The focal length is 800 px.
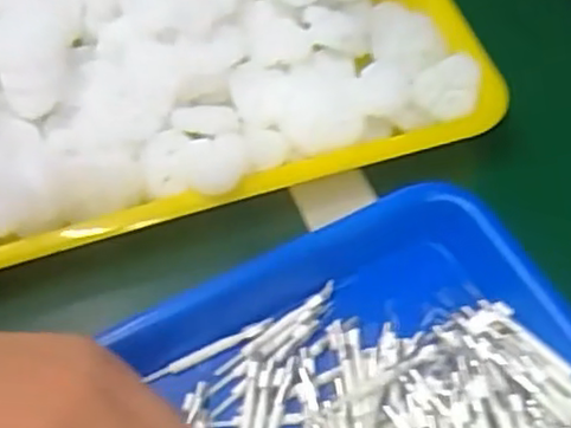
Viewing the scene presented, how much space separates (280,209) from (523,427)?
0.155 metres

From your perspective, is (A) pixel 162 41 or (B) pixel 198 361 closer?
(B) pixel 198 361

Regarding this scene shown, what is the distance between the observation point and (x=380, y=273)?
1.264 ft

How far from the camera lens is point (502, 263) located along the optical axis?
0.375m

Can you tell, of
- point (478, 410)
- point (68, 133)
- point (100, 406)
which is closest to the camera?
point (100, 406)

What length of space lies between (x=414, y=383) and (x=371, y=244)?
0.082 m

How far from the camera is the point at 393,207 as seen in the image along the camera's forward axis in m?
0.387

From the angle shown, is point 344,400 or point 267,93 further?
point 267,93

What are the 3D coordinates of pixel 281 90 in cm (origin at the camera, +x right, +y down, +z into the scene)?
(-0.2, -6.6, 42.8)

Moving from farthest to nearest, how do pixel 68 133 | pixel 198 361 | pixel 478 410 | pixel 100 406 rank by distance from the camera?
1. pixel 68 133
2. pixel 198 361
3. pixel 478 410
4. pixel 100 406

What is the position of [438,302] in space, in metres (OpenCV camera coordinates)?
(0.072, 0.041, 0.374)

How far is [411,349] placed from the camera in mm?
359

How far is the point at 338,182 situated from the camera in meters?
0.406

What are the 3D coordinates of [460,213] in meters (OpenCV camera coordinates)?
(0.084, 0.000, 0.385)

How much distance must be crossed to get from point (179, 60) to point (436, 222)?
0.499 feet

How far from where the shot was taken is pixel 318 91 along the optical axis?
1.394 feet

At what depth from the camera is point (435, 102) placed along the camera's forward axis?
42.8cm

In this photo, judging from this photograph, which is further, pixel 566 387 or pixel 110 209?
pixel 110 209

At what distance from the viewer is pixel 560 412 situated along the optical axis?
339 mm

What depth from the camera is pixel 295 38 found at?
44.0 centimetres

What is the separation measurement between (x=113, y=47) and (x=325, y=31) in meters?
0.115

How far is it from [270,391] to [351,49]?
0.195 m

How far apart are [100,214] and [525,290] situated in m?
0.205
